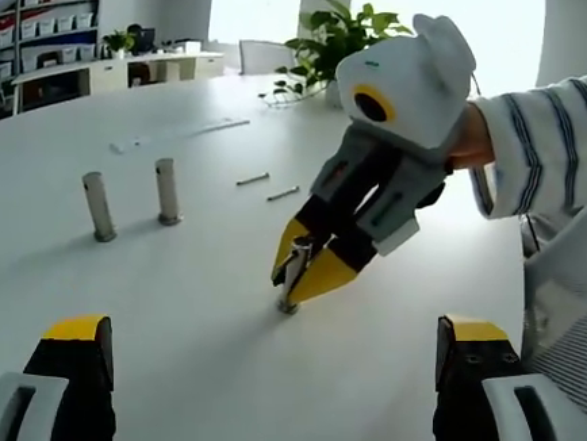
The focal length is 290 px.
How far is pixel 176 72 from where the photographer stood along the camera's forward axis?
3021mm

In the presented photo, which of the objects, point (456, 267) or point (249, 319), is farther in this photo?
point (456, 267)

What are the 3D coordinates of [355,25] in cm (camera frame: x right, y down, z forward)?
(20.7, -59.9, 72.4)

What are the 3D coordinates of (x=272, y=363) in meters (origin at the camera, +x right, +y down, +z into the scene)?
(-0.012, 0.095, 0.173)

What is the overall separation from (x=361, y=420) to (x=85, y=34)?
5.61 metres

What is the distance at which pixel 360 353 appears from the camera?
7.39 inches

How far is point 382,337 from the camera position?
20.1 cm

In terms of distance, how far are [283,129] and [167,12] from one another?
215.26 inches

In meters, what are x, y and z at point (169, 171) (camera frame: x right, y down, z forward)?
(-0.113, -0.044, 0.241)

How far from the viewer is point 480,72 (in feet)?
5.71

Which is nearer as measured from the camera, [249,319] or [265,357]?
[265,357]

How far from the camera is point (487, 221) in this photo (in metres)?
0.38

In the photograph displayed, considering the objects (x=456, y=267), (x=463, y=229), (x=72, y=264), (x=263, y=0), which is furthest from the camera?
(x=263, y=0)

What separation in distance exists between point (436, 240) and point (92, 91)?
2.94 m

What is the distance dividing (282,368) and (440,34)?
220 millimetres

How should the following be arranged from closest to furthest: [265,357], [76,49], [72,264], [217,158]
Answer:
1. [265,357]
2. [72,264]
3. [217,158]
4. [76,49]

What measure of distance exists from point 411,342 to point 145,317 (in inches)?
7.96

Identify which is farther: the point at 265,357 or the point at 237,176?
the point at 237,176

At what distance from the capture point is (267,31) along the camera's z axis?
2.95m

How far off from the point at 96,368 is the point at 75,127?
62.4 cm

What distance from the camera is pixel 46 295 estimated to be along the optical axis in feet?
0.54

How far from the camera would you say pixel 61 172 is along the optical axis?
313mm

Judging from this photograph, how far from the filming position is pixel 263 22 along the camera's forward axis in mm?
2925
